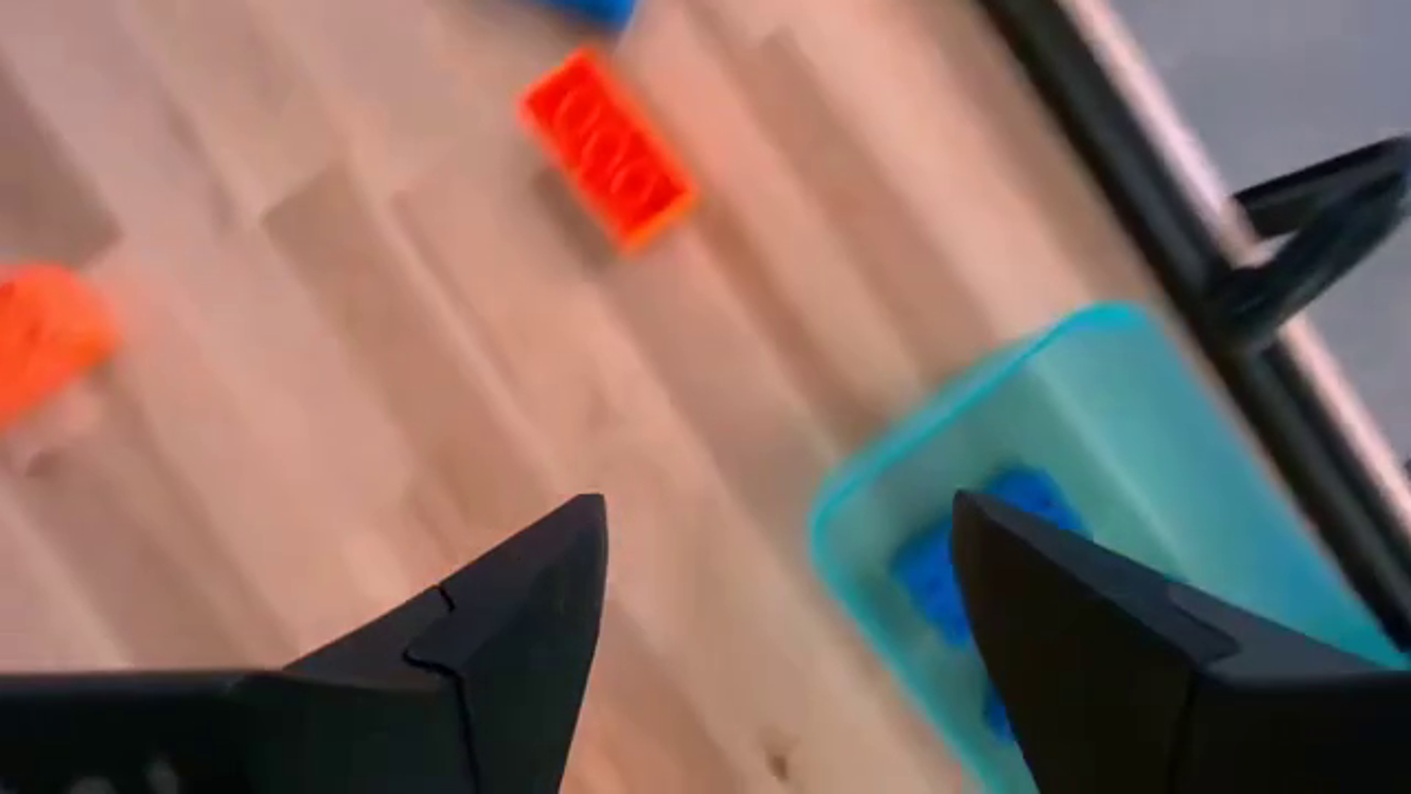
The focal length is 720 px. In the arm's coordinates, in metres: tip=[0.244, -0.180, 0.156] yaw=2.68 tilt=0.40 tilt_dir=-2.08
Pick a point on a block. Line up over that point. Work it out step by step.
Block: at (614, 157)
Going straight down, the gripper lands at: (737, 462)
Offset right in the picture ≈ -0.046 m
Offset up in the picture ≈ 0.110 m
Picture right, in the arm's axes = (cos(yaw), sin(yaw)) = (cos(2.68), sin(2.68)) = (-0.895, 0.445)
Picture up, in the arm's axes = (-sin(yaw), cos(yaw)) = (-0.445, -0.895)
Move = offset right × picture right + offset up × picture up = -0.046 × (-0.895, 0.445) + 0.110 × (-0.445, -0.895) = (-0.008, -0.119) m
New position = tip + move = (0.244, -0.180) + (-0.008, -0.119) = (0.236, -0.299) m
Length of the move = √((-0.008)² + (-0.119)²) = 0.119 m
Lined up before moving (within 0.02 m)? 0.119 ≥ 0.02, so no
